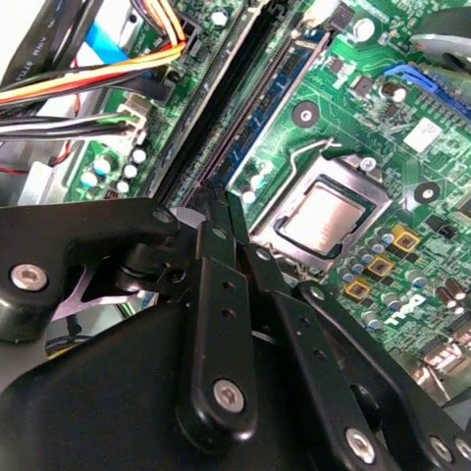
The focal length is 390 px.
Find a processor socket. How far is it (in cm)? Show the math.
Pixel: (320, 216)
Endpoints: (284, 256), (360, 171)
Apparent span = √((360 − 284)² + (256 − 171)²) = 114 px
Actual span ≈ 5.7 cm
Distance from the camera = focal length × actual span ÷ apparent span = 390 × 5.7 ÷ 114 = 19.5 cm
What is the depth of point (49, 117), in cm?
13.4
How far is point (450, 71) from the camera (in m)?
0.135
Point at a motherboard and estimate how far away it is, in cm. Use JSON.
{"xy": [352, 132], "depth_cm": 17.7}
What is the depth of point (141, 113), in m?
0.156
